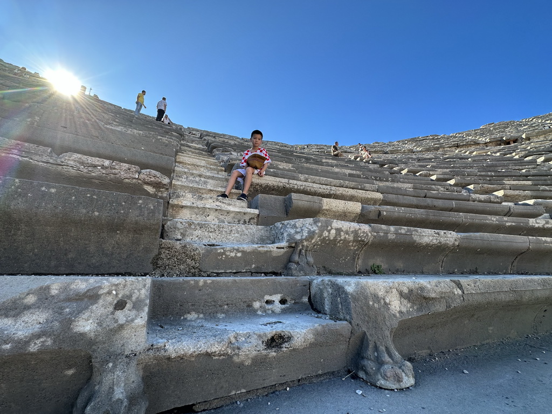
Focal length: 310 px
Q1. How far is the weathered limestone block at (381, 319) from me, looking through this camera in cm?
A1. Approximately 154 centimeters

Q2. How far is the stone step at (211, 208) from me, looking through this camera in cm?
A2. Approximately 236 centimeters

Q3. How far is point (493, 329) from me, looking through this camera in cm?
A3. Approximately 201 centimeters

